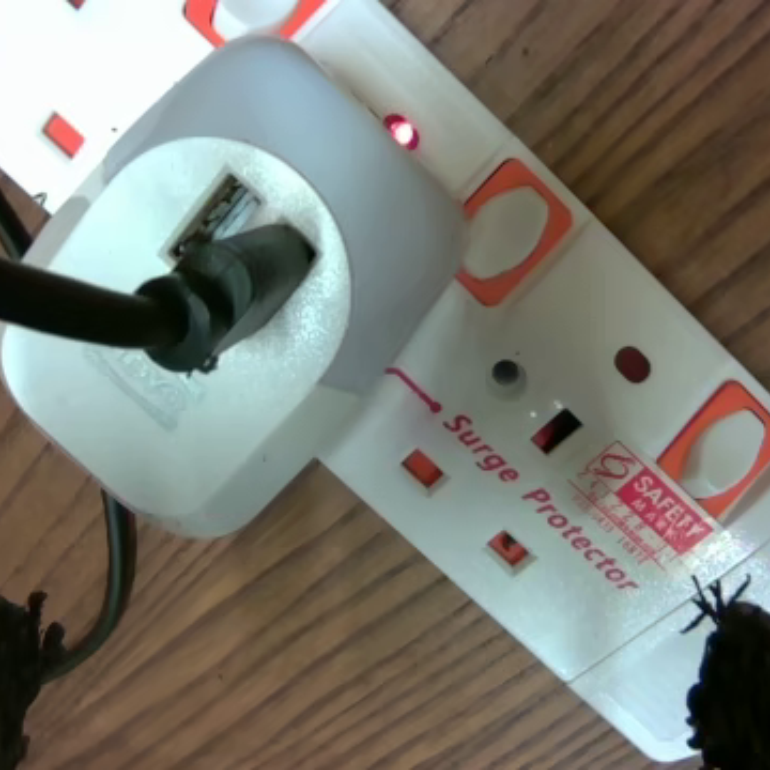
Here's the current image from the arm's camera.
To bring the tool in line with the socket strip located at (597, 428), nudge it right.
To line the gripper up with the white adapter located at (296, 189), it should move one centimetre left and six centimetres up.
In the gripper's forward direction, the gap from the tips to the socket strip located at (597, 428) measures three centimetres.
